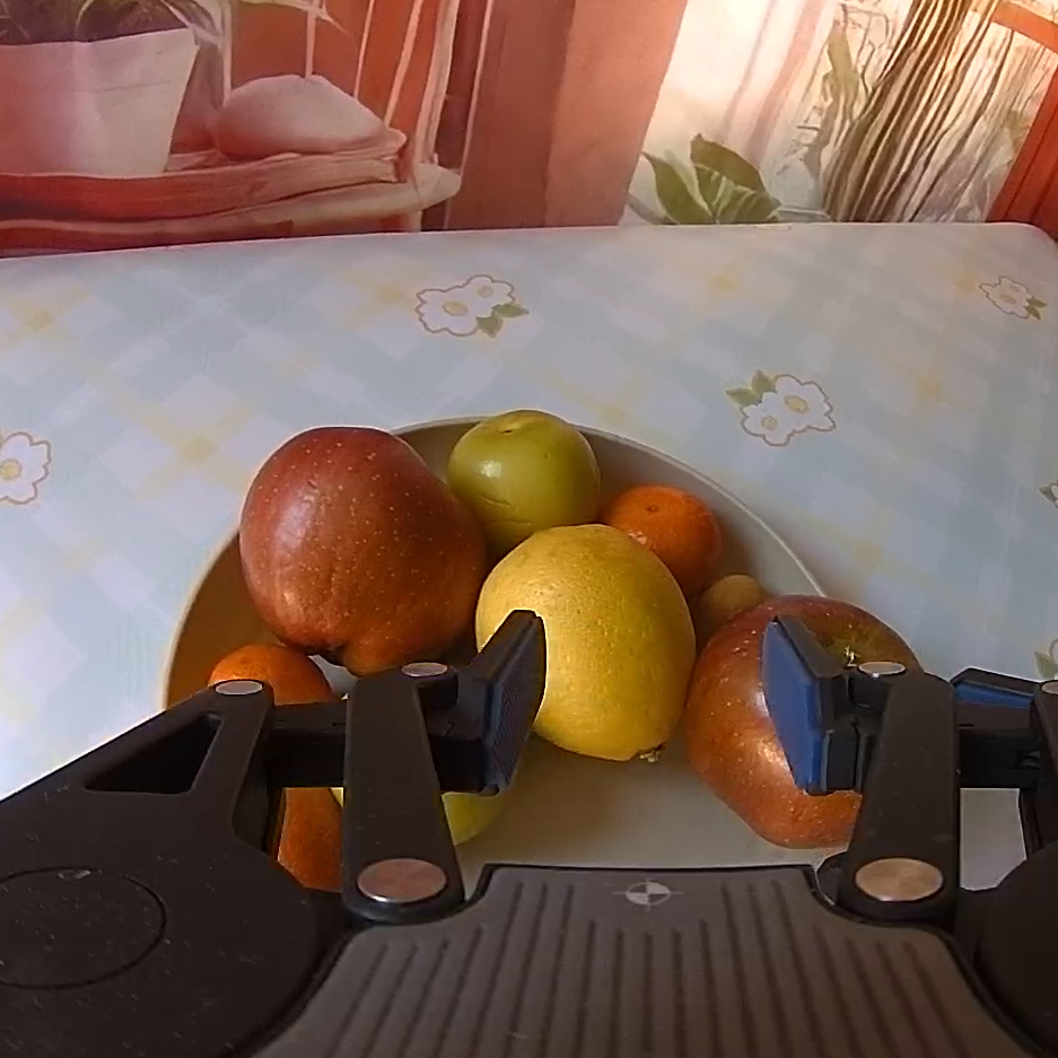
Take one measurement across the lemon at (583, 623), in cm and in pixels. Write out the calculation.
Actual span ≈ 6.1 cm
Edge pixels: (528, 539), (662, 742)
Span in pixels = √((662 - 528)² + (742 - 539)²) = 243 px
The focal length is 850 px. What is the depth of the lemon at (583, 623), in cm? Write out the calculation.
Depth = focal length × actual span / span in pixels = 850 × 6.1 / 243 = 21.3 cm
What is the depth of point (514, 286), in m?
0.358
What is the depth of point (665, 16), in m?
0.424
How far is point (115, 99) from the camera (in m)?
0.339
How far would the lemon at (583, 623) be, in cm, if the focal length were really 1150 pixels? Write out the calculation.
Depth = focal length × actual span / span in pixels = 1150 × 6.1 / 243 = 28.9 cm
